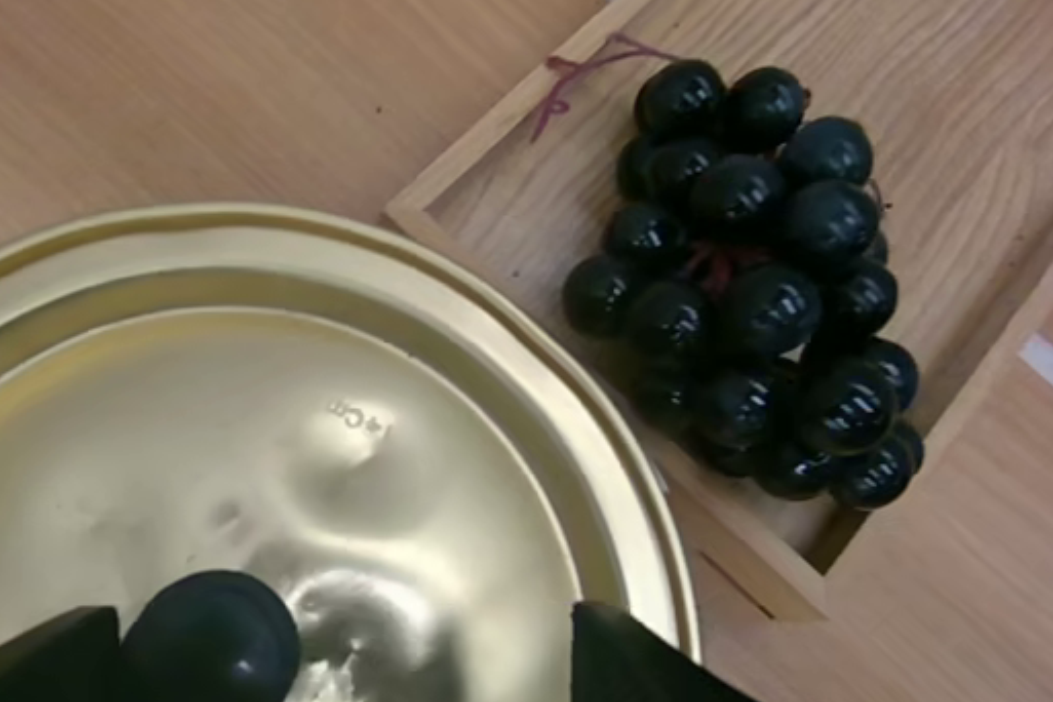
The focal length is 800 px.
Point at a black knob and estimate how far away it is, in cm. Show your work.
Pixel: (214, 657)
Opposite edges: (126, 673), (301, 650)
Apparent size = sqrt((301 - 126)**2 + (673 - 650)**2) = 177 px
Actual size ~ 2.7 cm
Distance = focal length * actual size / apparent size = 800 * 2.7 / 177 = 12.2 cm
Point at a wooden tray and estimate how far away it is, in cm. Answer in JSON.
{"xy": [930, 72], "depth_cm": 27.2}
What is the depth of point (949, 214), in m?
0.26
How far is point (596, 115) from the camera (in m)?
0.25
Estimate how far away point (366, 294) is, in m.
0.16
